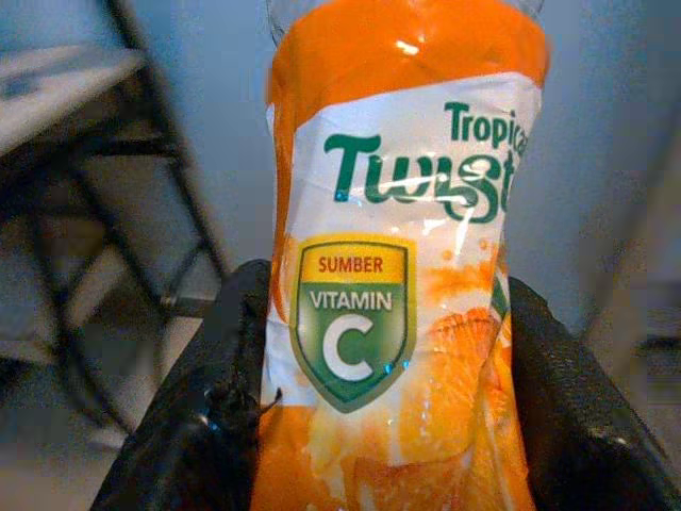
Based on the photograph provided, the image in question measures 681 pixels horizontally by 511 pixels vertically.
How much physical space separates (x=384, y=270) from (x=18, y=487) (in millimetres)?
1049

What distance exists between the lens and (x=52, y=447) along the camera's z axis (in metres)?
0.836

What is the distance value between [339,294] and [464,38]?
40mm

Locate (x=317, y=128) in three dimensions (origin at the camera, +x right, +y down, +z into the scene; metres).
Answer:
(-0.003, -0.018, 0.065)

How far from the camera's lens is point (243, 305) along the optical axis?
0.239 feet

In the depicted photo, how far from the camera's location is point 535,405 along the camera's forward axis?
0.205 ft

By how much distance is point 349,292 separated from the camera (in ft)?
0.201

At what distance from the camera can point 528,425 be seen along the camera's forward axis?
0.063 metres

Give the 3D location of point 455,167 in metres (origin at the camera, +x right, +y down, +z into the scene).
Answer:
(0.017, -0.012, 0.062)

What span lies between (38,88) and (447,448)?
0.519m

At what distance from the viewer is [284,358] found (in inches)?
2.48

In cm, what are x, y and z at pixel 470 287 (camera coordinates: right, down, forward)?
(1.9, 0.5, 6.2)

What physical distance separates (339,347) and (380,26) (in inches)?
1.80

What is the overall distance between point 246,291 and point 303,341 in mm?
19

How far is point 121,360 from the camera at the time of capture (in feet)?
2.929

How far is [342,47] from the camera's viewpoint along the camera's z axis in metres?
0.062

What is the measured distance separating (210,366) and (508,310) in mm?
45

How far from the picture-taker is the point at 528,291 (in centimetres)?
8.2
